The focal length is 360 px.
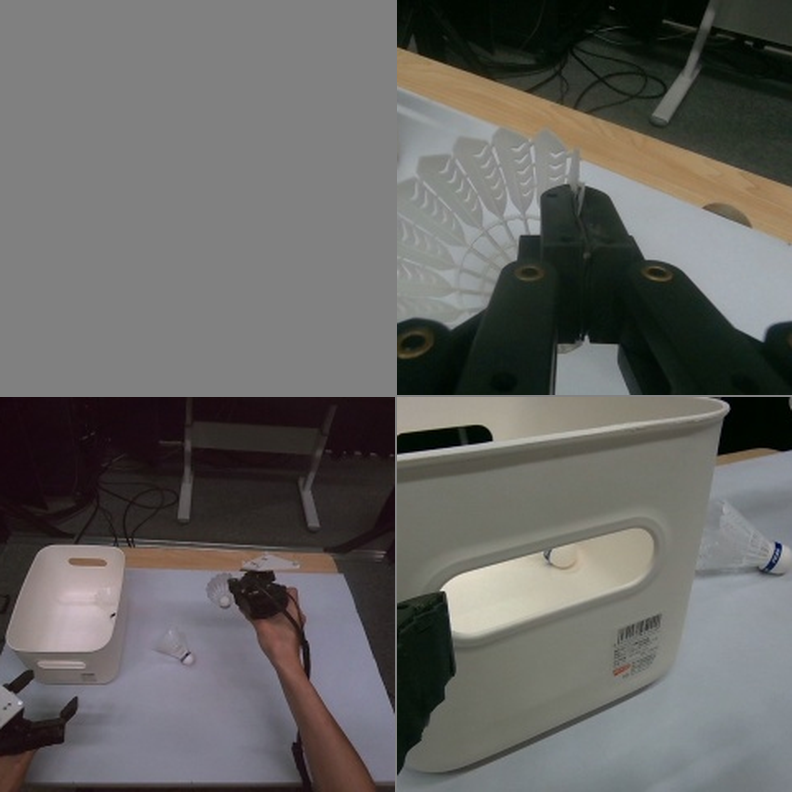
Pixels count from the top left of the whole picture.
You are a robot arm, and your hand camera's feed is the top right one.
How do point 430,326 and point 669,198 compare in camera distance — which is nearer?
point 430,326

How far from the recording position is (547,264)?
75 millimetres

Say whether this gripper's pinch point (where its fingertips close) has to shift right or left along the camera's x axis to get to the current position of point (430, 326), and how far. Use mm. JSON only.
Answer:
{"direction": "left", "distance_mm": 19}

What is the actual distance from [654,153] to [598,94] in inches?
47.98

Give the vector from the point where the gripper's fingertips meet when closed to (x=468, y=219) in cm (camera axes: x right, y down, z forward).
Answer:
(-5.0, 0.2, 5.2)

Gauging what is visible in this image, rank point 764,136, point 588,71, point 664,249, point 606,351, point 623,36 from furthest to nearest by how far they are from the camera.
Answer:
point 623,36
point 588,71
point 764,136
point 664,249
point 606,351

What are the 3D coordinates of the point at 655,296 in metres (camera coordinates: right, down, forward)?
(0.011, 0.018, 0.068)

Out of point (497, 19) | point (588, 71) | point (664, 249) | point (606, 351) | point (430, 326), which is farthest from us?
point (588, 71)

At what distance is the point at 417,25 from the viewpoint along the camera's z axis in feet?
4.347

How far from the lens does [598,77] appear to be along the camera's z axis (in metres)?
1.656

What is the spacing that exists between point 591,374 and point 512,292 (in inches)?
8.11

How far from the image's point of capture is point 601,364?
0.819 feet

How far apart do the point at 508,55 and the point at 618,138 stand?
55.96 inches

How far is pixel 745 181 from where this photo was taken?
418mm

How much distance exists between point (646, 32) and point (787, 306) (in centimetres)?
158.8

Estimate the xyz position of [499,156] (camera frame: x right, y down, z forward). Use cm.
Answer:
(-4.5, -1.9, 16.4)

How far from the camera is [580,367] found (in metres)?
0.246

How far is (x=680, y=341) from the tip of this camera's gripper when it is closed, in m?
0.061

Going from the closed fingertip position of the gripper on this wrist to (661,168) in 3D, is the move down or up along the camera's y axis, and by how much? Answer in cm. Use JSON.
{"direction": "up", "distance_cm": 4.0}

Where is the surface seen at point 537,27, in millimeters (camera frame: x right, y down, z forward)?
(-232, -691, 1425)

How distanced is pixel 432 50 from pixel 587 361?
153.9cm

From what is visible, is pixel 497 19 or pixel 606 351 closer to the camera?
pixel 606 351

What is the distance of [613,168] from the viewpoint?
0.403 meters

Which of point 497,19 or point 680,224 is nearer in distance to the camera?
point 680,224

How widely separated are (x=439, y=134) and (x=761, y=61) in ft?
6.173

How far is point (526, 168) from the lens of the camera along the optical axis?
167 mm

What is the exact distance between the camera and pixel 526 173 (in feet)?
0.549
